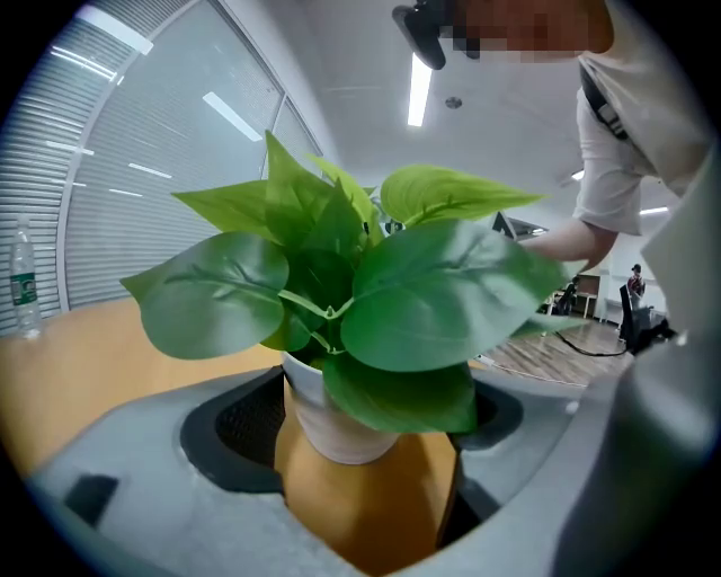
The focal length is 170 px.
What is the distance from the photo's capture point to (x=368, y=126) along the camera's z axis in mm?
2235

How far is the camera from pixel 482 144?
69.00 inches

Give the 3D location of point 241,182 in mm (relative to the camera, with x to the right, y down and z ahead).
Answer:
(-805, -694, 898)

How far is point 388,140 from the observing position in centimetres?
249.0

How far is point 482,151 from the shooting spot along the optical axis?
6.097 feet

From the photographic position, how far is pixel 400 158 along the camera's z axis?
110.41 inches

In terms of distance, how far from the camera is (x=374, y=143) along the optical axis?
2611 mm

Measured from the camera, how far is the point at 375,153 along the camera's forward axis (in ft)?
9.24

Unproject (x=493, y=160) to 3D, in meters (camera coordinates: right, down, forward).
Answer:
(2.033, -1.924, 1.870)

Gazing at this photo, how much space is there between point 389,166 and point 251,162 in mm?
2773

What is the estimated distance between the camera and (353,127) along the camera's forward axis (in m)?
2.28

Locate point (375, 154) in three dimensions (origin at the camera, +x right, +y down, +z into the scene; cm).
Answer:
(27.0, -254.1, 283.4)

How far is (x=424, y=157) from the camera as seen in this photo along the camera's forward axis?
267.0 cm
